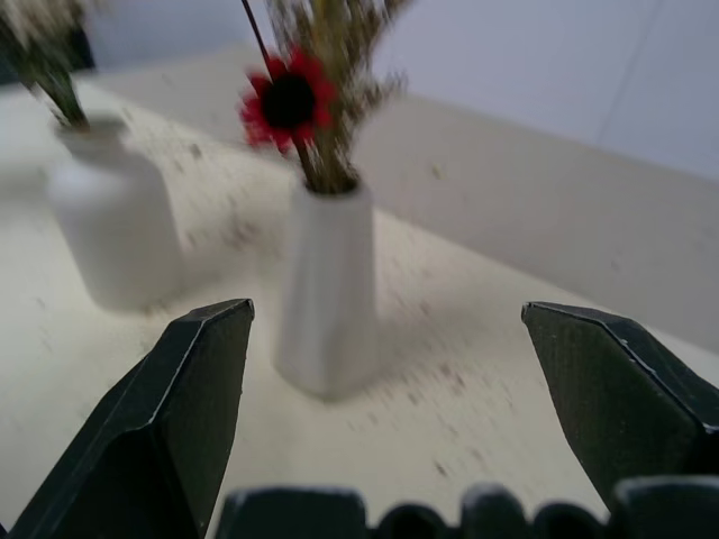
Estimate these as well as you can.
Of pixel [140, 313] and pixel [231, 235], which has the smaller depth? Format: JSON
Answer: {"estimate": "pixel [140, 313]"}
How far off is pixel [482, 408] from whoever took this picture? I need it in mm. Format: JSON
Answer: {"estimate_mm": 295}
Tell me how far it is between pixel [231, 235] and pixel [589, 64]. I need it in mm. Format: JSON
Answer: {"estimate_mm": 551}
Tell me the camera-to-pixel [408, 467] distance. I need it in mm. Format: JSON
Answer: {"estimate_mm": 264}
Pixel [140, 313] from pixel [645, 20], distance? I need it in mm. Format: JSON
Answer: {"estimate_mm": 677}
